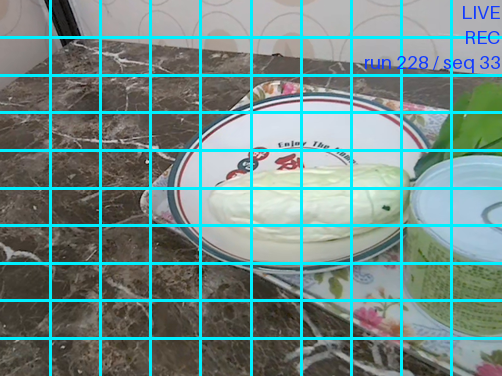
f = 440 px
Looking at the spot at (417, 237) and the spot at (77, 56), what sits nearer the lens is the spot at (417, 237).
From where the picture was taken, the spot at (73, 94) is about 57.3cm away.
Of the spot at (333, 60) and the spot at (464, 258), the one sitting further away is the spot at (333, 60).
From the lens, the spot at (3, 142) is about 50.8cm away.
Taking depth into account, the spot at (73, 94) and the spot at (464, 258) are 50.7cm apart.
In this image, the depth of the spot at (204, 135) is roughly 41.0cm.
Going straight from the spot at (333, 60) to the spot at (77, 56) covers 39.8cm.
